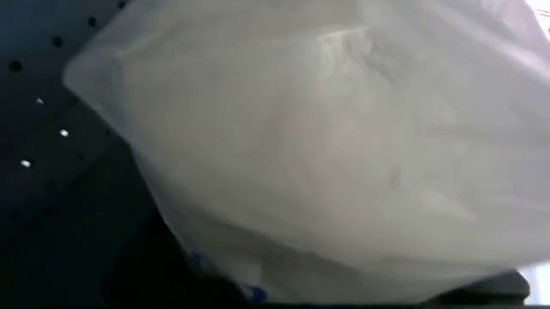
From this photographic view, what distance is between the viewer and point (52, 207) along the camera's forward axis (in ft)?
0.609

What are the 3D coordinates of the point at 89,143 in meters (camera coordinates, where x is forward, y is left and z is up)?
(0.198, 0.133, 0.011)

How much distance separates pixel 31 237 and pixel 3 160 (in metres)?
0.054

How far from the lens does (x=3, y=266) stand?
0.545ft

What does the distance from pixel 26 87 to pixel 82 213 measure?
0.084m

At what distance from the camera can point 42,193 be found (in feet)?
0.586

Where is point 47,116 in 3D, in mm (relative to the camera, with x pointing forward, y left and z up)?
(170, 140, 26)

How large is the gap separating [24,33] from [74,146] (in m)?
0.071

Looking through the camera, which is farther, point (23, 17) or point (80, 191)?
point (80, 191)

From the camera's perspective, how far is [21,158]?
163mm

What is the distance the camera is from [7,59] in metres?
0.146

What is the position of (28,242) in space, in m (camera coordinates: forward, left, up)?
(0.175, 0.156, -0.053)

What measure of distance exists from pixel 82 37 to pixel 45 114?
0.179 ft

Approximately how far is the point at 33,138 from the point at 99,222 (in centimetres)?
6.5

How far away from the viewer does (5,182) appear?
159 mm

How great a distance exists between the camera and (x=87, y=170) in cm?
20.0

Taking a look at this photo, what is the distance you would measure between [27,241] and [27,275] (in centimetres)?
2.1

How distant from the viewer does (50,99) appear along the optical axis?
169mm

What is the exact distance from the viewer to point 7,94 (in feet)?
0.491
